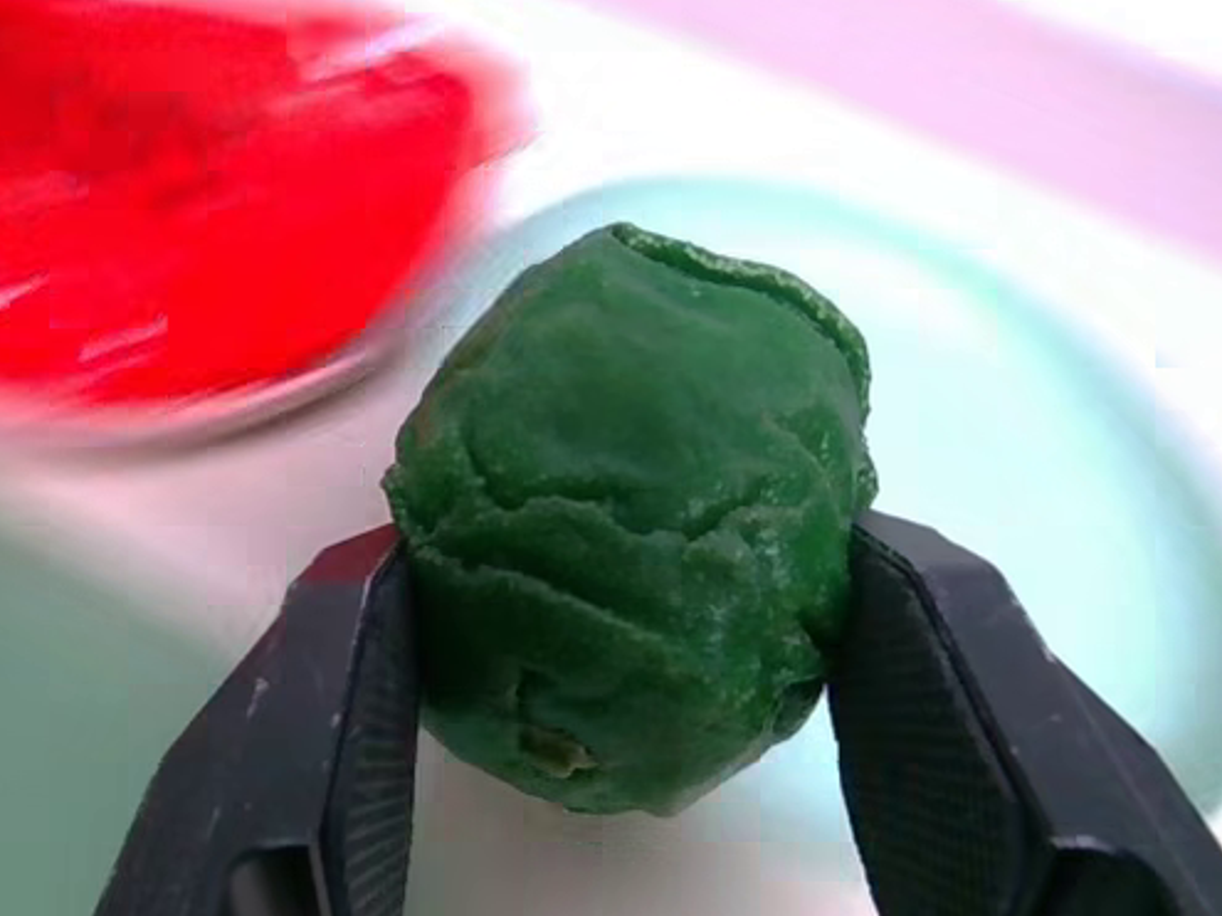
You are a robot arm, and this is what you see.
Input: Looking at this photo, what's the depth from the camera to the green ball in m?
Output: 0.077
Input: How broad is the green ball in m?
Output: 0.041
